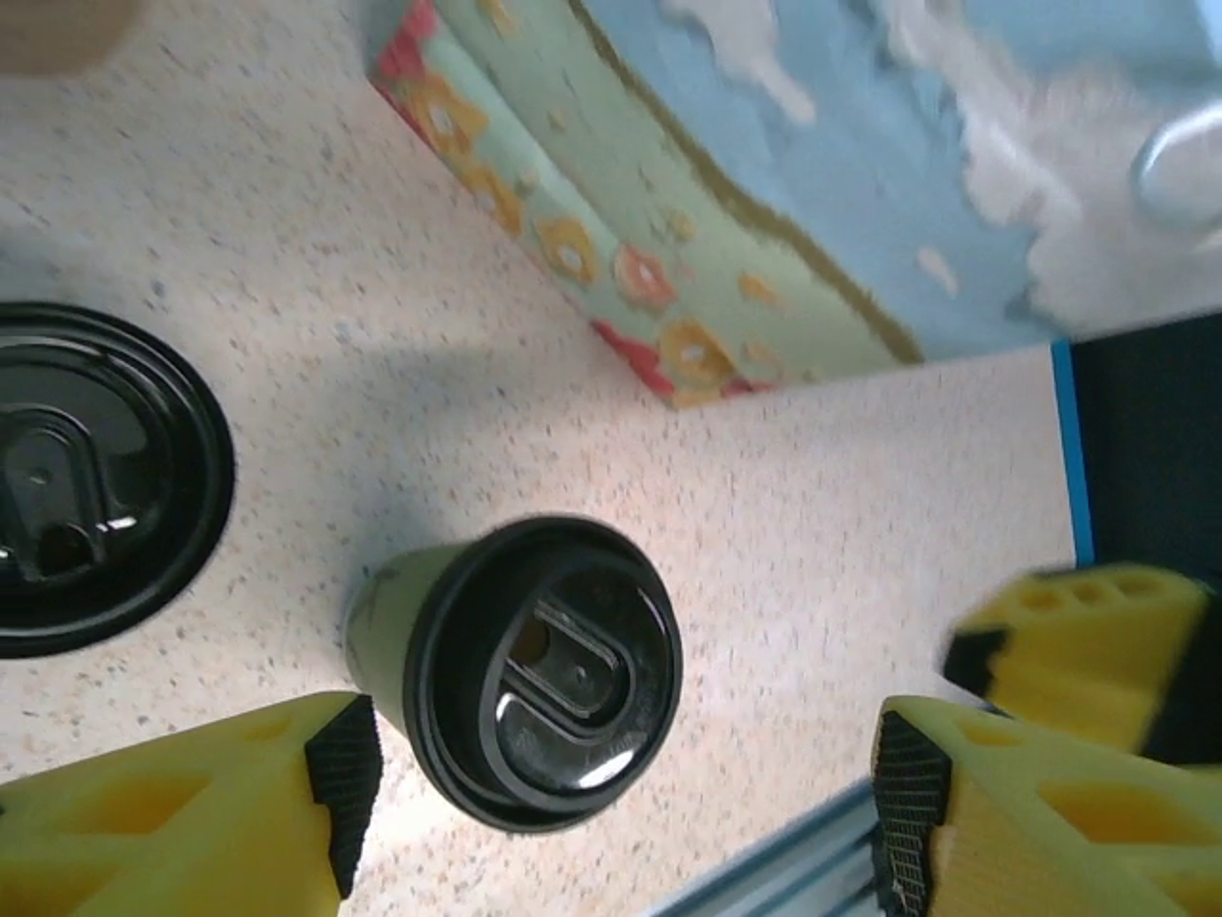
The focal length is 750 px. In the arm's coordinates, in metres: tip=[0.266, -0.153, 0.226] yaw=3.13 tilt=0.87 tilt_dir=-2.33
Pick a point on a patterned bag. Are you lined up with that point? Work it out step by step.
Patterned bag: pixel (764, 211)
Where the gripper would land, going straight down: (243, 611)
Gap right in the picture ≈ 0.125 m
Gap up in the picture ≈ 0.135 m
Picture right, in the arm's axes = (cos(yaw), sin(yaw)) = (cos(3.13), sin(3.13)) = (-1.000, 0.012)
Picture up, in the arm's axes = (-sin(yaw), cos(yaw)) = (-0.012, -1.000)
Move = gap right × picture right + gap up × picture up = 0.125 × (-1.000, 0.012) + 0.135 × (-0.012, -1.000) = (-0.127, -0.134) m
Goal = tip + move = (0.266, -0.153) + (-0.127, -0.134) = (0.139, -0.287) m
Length of the move = √((-0.127)² + (-0.134)²) = 0.185 m
Lined up (within 0.02 m)? 0.185 ≥ 0.02, so no
